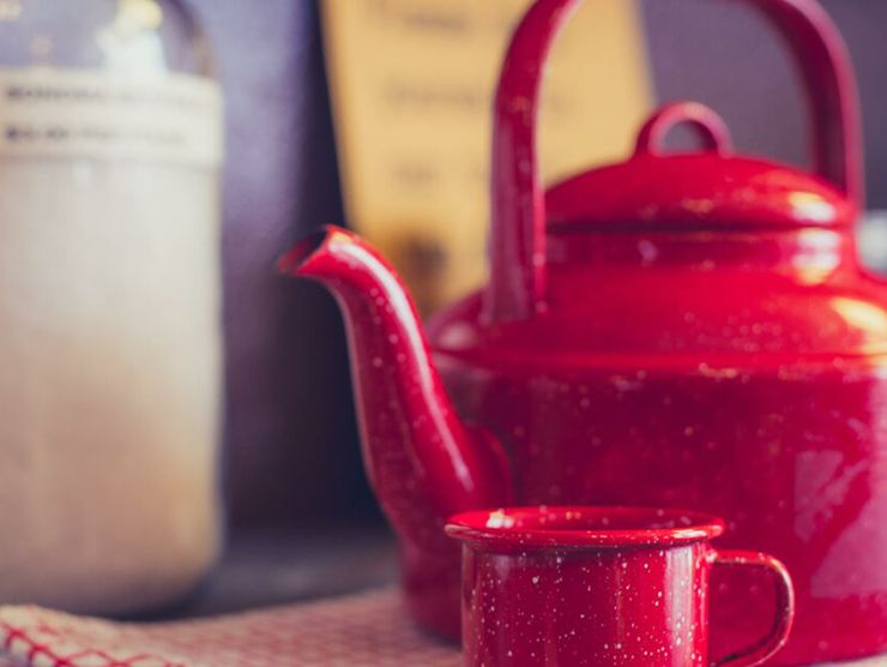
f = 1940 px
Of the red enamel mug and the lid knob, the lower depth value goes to the red enamel mug.
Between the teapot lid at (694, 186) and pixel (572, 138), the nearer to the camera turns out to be the teapot lid at (694, 186).
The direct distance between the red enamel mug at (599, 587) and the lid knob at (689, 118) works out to 0.231 meters.
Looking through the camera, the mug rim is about 0.539 meters away.
